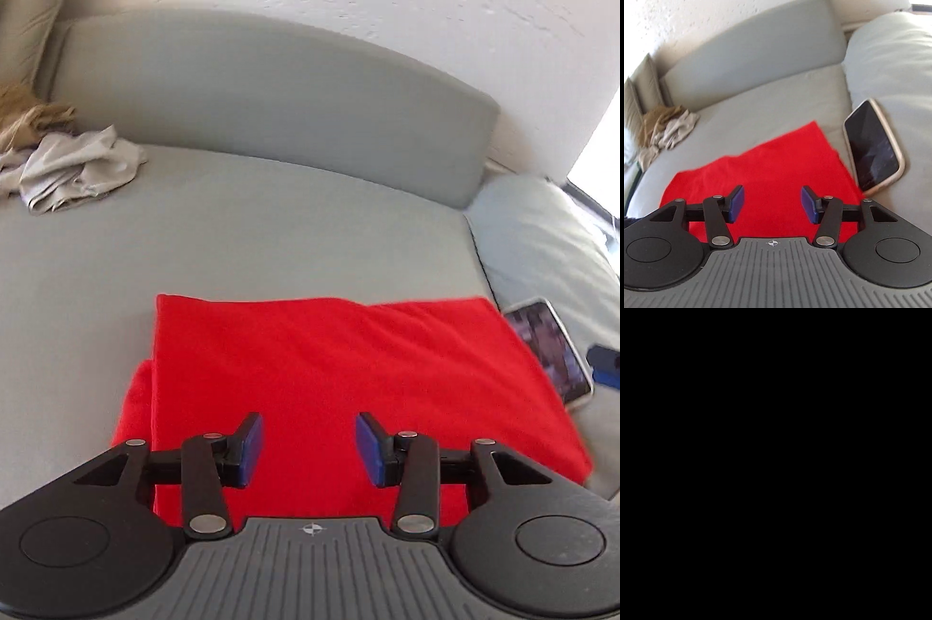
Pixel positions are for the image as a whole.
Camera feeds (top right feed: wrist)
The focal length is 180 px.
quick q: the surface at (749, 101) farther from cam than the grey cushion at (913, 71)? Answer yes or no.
Yes

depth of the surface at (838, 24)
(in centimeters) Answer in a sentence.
The camera is 42.3 cm from the surface at (838, 24).

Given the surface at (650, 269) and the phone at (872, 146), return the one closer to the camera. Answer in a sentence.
The surface at (650, 269) is in front.

